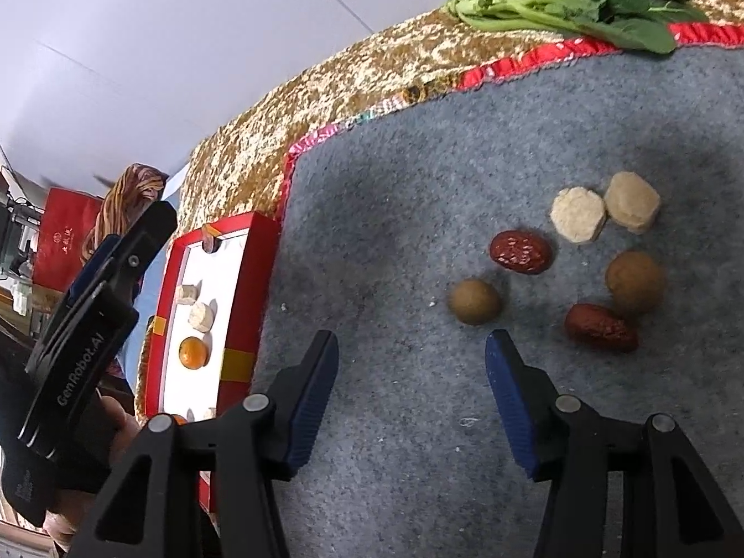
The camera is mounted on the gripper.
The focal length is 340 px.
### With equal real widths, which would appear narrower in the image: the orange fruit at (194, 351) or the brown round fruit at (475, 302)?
The orange fruit.

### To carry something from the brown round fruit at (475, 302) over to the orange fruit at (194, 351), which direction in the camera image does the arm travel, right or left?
Left.

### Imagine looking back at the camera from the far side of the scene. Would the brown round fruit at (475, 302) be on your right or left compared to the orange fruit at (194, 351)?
Left.

